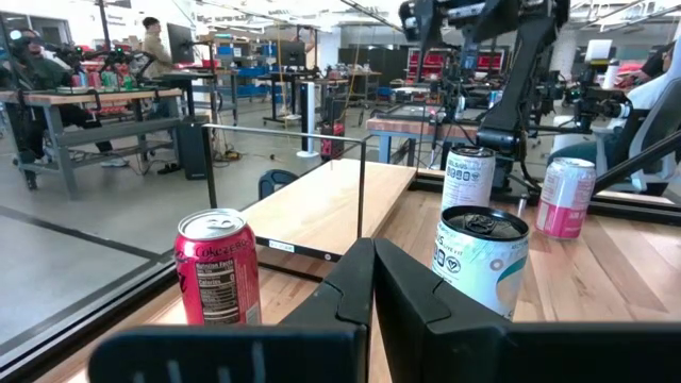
Pulling the pale can at pixel column 469, row 171 to centre it in the picture: is the leading edge its right or left side?
Left
If a robot asked for the item further left, in the camera's view, chose wrongly, which did it take, the pale can at pixel column 469, row 171 or the red can at pixel column 216, row 260?
The pale can
If the gripper and the red can at pixel column 216, row 260 were listed in the camera's left-to-right order, would the red can at pixel column 216, row 260 come first?
Yes
